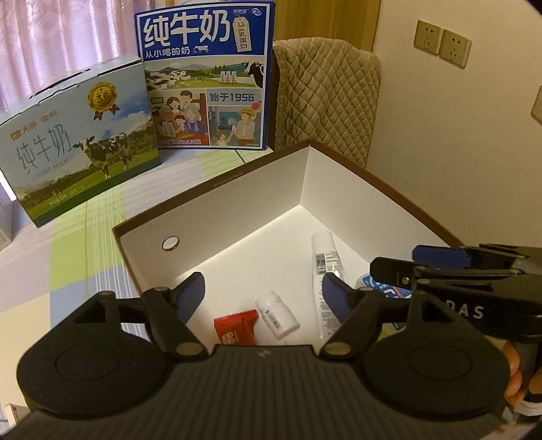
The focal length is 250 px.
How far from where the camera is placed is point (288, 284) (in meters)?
0.291

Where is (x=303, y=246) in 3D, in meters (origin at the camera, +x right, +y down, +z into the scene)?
(0.051, 0.040, 0.328)

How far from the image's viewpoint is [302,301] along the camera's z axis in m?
0.276

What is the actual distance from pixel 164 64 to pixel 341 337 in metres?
0.437

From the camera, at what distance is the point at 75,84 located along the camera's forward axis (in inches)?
9.47

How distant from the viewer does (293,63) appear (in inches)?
18.71

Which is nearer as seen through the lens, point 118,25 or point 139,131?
point 139,131

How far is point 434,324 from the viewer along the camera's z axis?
0.061m

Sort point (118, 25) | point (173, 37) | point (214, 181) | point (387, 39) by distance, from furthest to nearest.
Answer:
1. point (118, 25)
2. point (387, 39)
3. point (173, 37)
4. point (214, 181)

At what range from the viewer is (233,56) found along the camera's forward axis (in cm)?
33.7

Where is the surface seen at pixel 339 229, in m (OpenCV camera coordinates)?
(0.101, 0.018, 0.332)

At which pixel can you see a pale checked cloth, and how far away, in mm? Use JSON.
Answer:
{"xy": [68, 270], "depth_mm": 272}

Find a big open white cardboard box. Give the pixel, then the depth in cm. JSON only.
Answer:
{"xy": [236, 200], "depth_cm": 27.4}

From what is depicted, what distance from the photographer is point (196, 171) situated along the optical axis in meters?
0.426

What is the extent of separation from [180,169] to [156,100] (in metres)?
0.135

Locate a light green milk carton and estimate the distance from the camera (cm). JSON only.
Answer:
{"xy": [78, 158], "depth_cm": 31.0}

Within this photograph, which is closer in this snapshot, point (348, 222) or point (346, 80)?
point (348, 222)

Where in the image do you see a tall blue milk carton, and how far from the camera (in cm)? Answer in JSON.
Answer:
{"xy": [206, 78], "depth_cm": 36.4}

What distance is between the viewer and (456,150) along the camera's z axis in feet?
1.769

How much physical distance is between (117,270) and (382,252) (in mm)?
337

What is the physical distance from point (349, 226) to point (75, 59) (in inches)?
52.62
